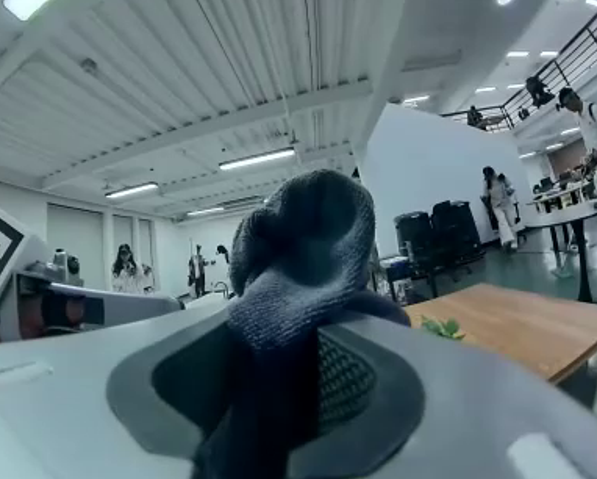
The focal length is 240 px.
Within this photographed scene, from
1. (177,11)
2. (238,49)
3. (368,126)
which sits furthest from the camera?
(368,126)

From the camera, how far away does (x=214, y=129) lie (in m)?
2.51

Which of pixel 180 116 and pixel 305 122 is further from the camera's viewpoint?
pixel 305 122

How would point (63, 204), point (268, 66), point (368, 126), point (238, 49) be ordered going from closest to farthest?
point (238, 49) < point (268, 66) < point (368, 126) < point (63, 204)

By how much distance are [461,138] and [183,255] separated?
7421 mm

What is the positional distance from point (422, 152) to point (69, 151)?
6.14 m

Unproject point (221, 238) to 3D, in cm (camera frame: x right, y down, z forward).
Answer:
(-206.7, 2.2, 619.5)

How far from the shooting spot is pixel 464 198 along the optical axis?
13.875 feet

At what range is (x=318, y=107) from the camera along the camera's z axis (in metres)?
2.45

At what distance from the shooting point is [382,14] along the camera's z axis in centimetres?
134.9

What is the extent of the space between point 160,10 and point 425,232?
4.37m

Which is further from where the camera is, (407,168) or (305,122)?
(407,168)

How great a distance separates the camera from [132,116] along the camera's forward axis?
82.22 inches

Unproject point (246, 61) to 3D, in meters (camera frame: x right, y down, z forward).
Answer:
(-0.463, -1.608, 1.734)

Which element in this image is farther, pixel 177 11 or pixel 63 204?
pixel 63 204

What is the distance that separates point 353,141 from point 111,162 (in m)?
3.94

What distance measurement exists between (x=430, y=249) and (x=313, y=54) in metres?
3.32

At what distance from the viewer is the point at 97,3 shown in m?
0.72

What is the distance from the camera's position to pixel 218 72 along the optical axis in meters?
1.80

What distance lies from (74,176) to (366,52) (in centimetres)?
455.2

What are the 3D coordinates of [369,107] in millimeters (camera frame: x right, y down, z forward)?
(925, -1600, 2596)

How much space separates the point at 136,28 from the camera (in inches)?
41.70

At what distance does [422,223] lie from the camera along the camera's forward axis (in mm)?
3756
